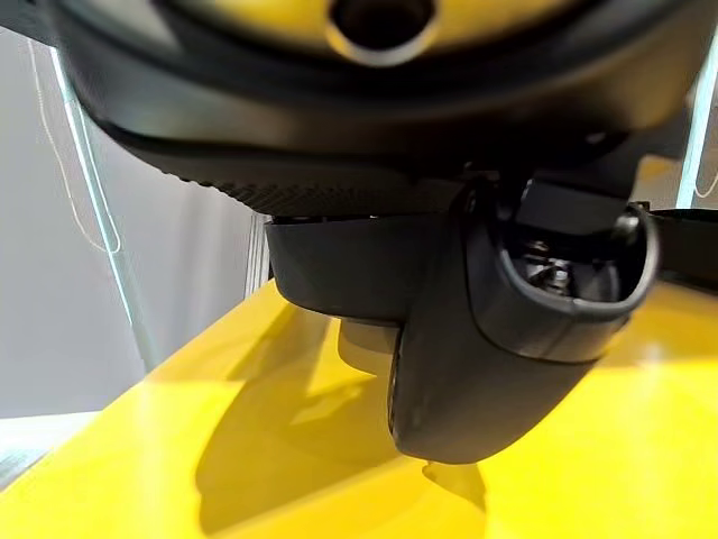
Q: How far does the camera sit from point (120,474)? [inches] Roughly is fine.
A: 5 inches
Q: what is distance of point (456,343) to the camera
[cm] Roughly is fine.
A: 7 centimeters
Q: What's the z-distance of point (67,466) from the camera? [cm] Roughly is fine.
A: 12 centimeters
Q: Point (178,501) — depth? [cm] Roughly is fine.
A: 11 centimeters
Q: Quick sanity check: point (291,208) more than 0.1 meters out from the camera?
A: no
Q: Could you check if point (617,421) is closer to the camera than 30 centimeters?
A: yes
